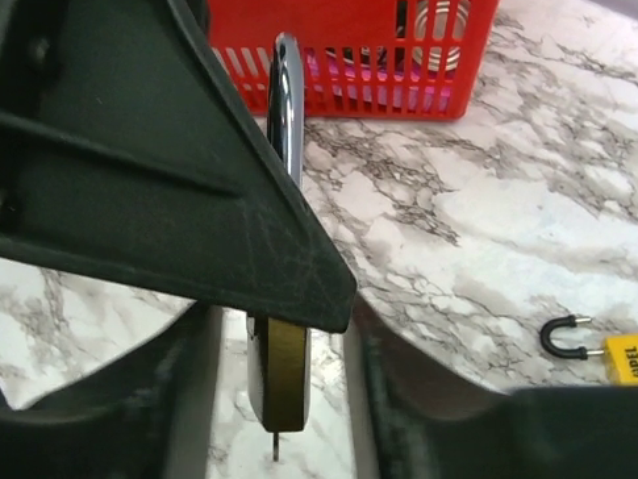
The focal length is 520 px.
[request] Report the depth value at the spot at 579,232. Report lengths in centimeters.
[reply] 44.4 cm
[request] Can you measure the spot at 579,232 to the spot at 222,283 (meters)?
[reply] 0.415 m
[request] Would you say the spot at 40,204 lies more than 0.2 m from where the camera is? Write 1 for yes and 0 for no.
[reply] 0
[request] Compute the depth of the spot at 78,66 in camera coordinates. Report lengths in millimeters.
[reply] 103 mm
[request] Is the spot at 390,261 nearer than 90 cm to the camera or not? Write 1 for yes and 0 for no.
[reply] 1
